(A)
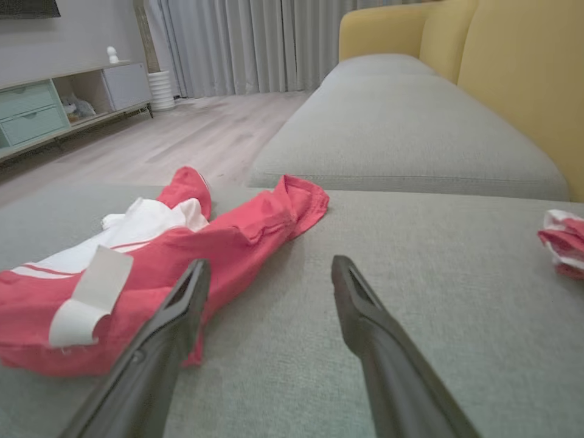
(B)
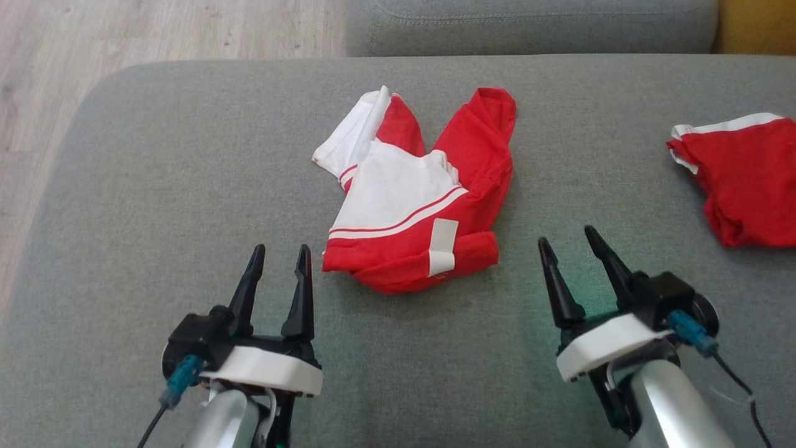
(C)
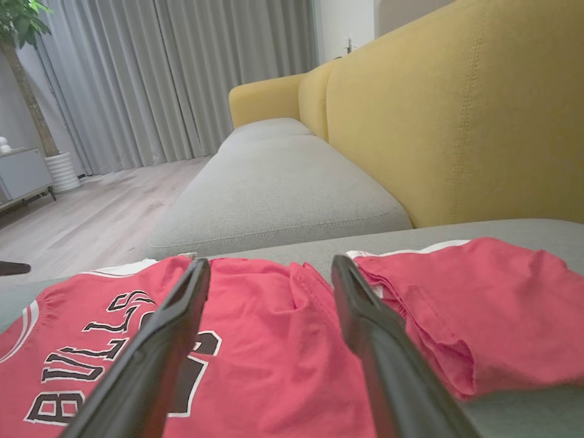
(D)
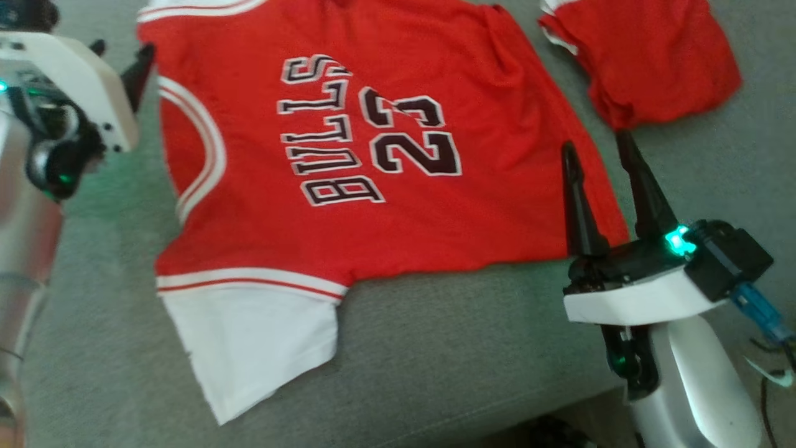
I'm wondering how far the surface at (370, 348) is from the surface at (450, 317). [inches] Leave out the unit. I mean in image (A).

5.9

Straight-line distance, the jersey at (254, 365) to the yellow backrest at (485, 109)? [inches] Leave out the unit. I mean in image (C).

19.3

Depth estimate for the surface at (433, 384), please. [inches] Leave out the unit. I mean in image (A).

2.4

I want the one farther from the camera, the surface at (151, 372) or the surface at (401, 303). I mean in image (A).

surface at (401, 303)

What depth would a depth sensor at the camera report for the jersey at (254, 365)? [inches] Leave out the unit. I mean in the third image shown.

8.6

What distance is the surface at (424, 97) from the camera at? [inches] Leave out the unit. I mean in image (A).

35.1

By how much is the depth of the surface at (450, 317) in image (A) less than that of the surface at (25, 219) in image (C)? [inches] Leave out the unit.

75.8

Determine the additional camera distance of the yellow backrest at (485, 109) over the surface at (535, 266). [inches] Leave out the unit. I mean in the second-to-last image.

9.0

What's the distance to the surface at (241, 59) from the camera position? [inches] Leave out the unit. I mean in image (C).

130.4

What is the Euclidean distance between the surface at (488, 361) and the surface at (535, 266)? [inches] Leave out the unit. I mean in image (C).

5.0

